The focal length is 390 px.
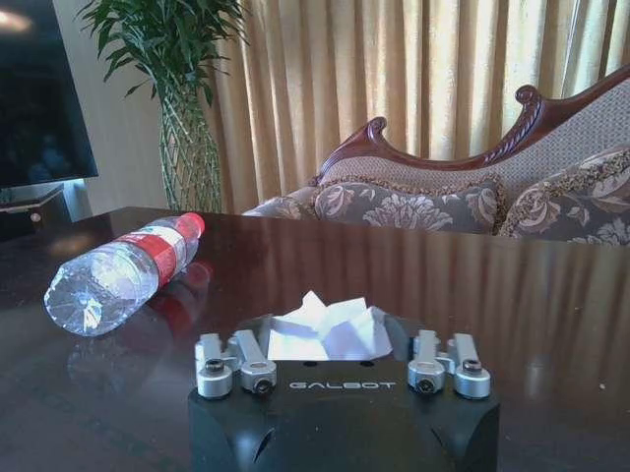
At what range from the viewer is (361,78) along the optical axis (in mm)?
2175

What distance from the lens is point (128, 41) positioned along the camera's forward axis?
1.799 metres

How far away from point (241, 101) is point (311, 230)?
90.41 inches

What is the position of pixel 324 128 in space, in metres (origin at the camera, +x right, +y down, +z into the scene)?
(0.081, -0.677, 2.371)

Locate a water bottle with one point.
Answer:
(123,276)

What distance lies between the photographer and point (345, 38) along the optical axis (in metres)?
2.122

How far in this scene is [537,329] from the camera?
0.851 feet

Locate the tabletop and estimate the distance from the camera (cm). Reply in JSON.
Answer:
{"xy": [492, 296], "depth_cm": 30.7}

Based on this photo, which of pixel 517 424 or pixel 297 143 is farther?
pixel 297 143

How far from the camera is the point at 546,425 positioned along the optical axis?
0.617 ft

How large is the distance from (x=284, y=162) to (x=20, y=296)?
2204 mm

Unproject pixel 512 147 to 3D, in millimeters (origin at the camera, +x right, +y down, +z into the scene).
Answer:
(754, -339, 1435)

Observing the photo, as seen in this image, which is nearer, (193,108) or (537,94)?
(537,94)

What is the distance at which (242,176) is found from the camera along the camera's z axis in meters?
2.726

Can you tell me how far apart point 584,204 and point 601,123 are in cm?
33.5

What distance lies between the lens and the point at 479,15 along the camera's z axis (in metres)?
1.782

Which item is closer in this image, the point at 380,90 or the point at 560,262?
the point at 560,262

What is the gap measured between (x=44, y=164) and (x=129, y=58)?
74.8cm

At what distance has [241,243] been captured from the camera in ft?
1.609
